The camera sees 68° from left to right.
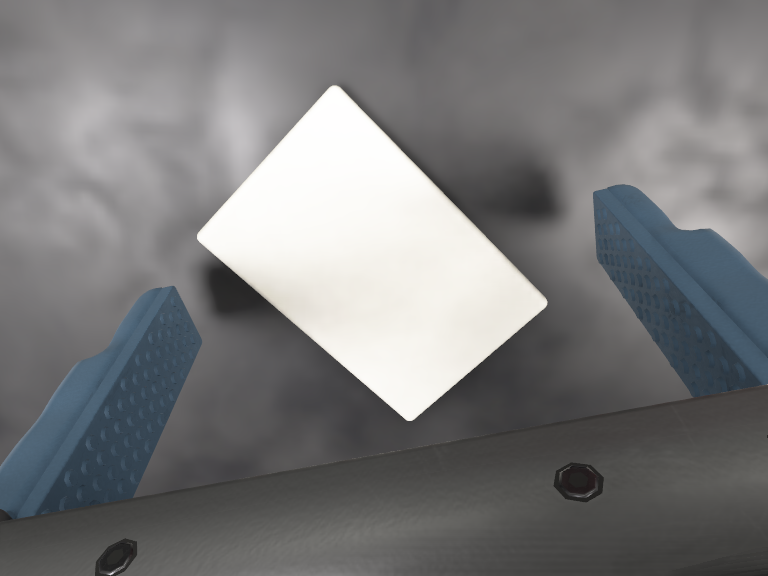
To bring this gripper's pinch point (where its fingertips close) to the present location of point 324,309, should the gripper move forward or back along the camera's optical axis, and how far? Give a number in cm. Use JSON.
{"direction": "forward", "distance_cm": 2.0}

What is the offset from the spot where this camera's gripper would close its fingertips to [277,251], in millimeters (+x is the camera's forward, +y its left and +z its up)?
(13, 31, 6)

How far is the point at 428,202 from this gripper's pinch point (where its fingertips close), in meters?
0.03

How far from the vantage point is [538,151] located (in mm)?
161

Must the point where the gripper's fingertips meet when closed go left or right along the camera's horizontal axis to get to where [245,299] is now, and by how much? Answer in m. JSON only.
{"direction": "left", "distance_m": 0.043}

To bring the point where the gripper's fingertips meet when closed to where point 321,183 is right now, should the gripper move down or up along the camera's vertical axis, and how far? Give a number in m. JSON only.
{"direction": "up", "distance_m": 0.025}

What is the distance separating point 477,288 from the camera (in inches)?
6.70

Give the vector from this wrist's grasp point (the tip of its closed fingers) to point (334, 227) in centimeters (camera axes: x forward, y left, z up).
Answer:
(1.1, 1.4, 1.3)

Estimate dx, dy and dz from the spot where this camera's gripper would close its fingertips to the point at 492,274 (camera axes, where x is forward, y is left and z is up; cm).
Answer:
(1.6, -3.2, 0.0)

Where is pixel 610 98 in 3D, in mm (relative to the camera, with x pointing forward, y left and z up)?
(156, -62, 52)

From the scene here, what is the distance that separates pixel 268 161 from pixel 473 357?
8.5cm

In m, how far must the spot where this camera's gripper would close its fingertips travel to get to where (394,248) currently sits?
0.01

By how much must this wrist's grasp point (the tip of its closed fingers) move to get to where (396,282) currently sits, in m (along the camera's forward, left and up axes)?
(0.017, -0.004, -0.003)

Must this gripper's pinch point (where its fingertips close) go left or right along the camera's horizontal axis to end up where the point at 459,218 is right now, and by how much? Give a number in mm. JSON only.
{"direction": "right", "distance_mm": 22}

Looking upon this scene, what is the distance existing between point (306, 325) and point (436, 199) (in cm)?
5.5

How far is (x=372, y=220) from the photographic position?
0.534 feet

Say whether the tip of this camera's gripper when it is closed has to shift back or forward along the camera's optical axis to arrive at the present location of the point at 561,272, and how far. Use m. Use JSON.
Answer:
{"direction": "forward", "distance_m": 0.021}

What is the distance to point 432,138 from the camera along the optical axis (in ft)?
0.53

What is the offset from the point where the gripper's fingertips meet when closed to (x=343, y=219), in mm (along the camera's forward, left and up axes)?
(10, 11, 15)

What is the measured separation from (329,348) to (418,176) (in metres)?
0.06
